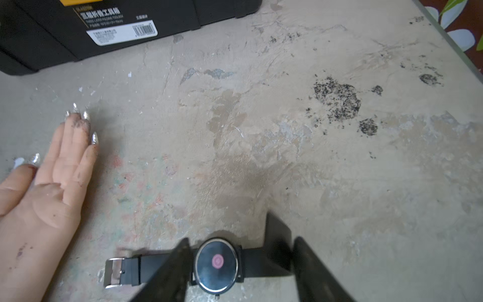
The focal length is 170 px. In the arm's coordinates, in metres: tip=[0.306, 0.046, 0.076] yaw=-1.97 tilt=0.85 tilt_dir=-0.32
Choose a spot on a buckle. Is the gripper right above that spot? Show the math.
Buckle: pixel (113, 271)
Going straight down, the gripper lands at: (248, 238)
Error right in the image ≈ -0.129 m
Error up in the image ≈ -0.028 m
Image right, in the arm's axes = (cos(yaw), sin(yaw)) = (cos(-1.97), sin(-1.97)) = (-0.389, -0.921)
Image up, in the arm's axes = (-sin(yaw), cos(yaw)) = (0.921, -0.389)
Move = error right × image right + error up × image up = -0.129 × (-0.389, -0.921) + (-0.028) × (0.921, -0.389) = (0.024, 0.130) m
Target = tip + move = (0.306, 0.046) + (0.024, 0.130) = (0.330, 0.176) m
Distance to move = √(0.024² + 0.130²) = 0.132 m
Lined up (within 0.02 m)? 0.132 ≥ 0.02, so no
